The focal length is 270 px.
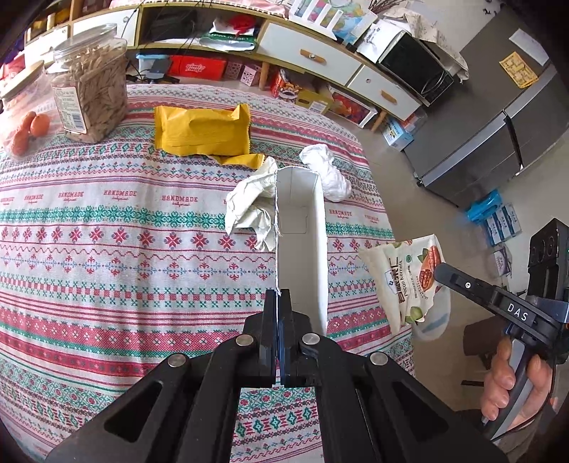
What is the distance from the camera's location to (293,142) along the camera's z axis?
351mm

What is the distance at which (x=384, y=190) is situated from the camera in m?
1.047

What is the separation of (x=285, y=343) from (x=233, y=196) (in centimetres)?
19.2

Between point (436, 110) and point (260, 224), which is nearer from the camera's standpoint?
point (260, 224)

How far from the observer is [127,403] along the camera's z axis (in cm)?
4.1

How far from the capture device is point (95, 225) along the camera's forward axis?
19.4 centimetres

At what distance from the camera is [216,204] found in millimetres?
265

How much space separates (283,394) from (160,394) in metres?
0.205

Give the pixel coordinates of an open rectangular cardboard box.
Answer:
(302, 228)

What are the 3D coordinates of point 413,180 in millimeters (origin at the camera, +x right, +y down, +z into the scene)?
(909, -422, 1297)

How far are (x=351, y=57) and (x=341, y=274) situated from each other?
1.116 metres

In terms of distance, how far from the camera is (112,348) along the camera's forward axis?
160 mm

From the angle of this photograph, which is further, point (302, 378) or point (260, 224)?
point (260, 224)

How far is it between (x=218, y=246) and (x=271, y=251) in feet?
0.202

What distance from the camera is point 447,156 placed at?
3.592 feet

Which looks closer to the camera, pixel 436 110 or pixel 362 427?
pixel 362 427

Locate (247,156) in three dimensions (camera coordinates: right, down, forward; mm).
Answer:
(-39, -117, 292)

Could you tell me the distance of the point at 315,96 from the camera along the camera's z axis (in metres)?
1.029
